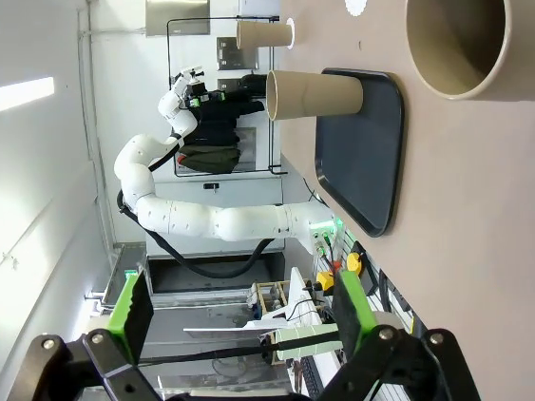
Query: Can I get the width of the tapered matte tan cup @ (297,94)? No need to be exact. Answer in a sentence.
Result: I'd estimate 71 millimeters.
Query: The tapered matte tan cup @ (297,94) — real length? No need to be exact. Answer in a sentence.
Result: It measures roughly 170 millimeters.
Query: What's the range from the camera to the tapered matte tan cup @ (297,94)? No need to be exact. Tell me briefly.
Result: Estimated at 532 millimeters.
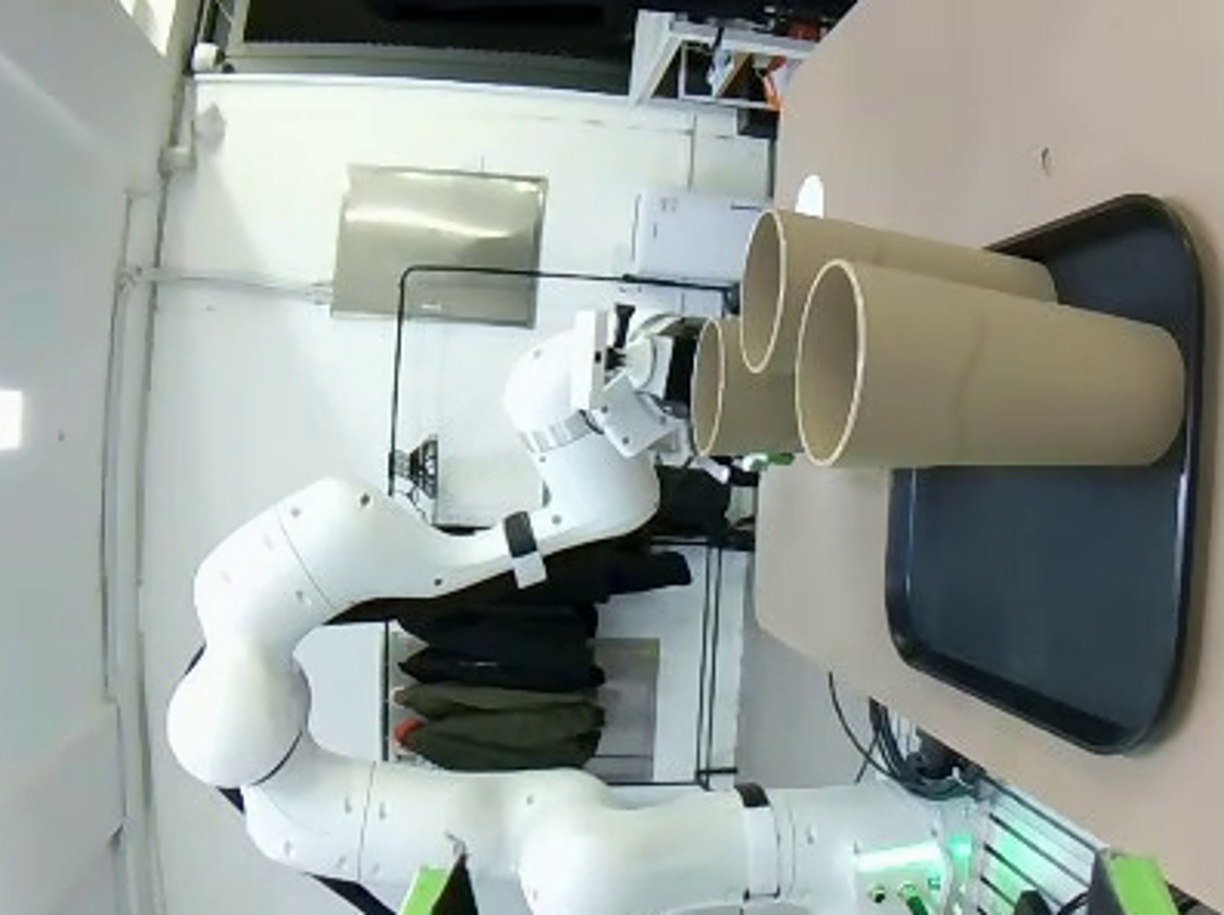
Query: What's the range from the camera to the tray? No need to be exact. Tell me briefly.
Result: Estimated at 603 millimeters.
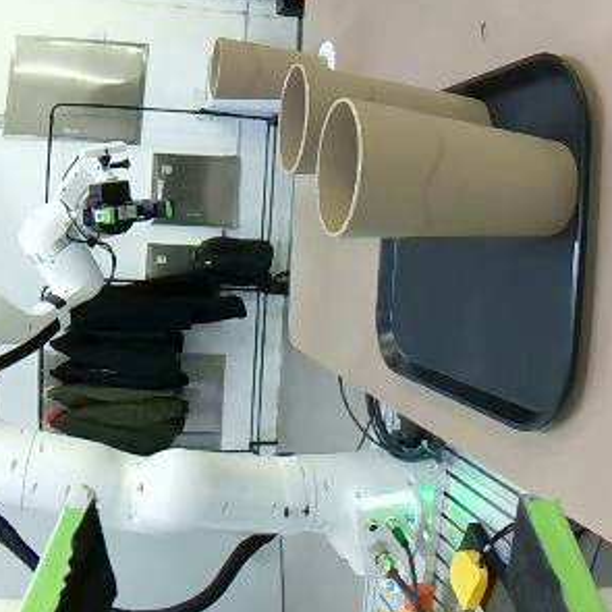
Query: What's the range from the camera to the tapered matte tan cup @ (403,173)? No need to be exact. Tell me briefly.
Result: Estimated at 421 millimeters.
